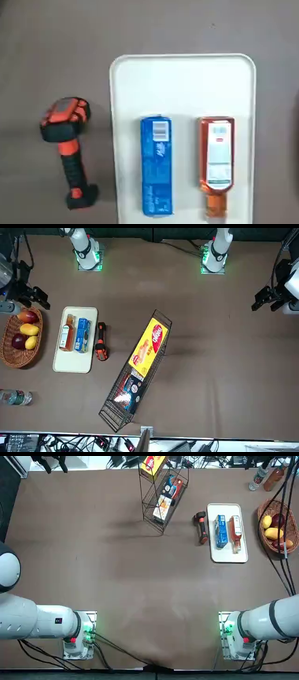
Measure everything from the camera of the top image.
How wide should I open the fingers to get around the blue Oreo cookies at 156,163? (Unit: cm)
roughly 5.2 cm
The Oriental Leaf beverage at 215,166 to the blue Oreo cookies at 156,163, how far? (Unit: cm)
roughly 10.3 cm
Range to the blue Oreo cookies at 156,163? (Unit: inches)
roughly 20.9 in
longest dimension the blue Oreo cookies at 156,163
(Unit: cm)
roughly 17.8 cm
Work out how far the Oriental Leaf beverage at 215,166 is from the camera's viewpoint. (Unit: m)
roughly 0.531 m
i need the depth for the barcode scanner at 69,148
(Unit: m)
roughly 0.491 m
